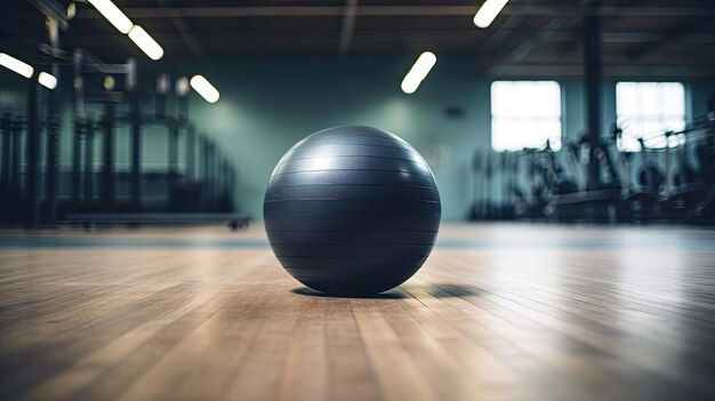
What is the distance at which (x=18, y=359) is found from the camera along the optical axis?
0.93m

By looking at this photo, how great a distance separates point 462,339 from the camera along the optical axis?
1.09m

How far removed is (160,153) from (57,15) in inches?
381

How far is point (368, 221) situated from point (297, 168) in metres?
0.24

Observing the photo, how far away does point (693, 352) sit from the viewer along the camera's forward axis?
981 mm

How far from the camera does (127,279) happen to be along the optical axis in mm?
2166

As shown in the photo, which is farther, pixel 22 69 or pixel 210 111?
pixel 210 111

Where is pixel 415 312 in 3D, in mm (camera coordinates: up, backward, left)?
(-247, -1431, -127)

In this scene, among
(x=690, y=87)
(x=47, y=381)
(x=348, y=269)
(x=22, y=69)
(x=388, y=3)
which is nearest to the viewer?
(x=47, y=381)

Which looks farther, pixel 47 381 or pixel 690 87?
pixel 690 87

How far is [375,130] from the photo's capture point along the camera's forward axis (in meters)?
1.73

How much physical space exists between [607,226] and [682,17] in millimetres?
5166

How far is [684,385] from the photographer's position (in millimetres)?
783

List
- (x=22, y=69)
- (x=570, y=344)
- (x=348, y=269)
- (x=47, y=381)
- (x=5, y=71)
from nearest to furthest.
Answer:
1. (x=47, y=381)
2. (x=570, y=344)
3. (x=348, y=269)
4. (x=22, y=69)
5. (x=5, y=71)

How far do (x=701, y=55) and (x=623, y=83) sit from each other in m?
1.68

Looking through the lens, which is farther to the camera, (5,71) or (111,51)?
(111,51)

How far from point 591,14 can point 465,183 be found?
5.04m

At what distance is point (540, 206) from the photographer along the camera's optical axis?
11750mm

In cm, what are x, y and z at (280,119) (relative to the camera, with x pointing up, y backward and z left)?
(175, -1399, 167)

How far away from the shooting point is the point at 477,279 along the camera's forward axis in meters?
2.22

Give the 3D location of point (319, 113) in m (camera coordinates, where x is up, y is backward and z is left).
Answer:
(1.88, -14.01, 0.83)

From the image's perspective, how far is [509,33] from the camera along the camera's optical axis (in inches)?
482

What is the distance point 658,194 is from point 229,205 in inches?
306
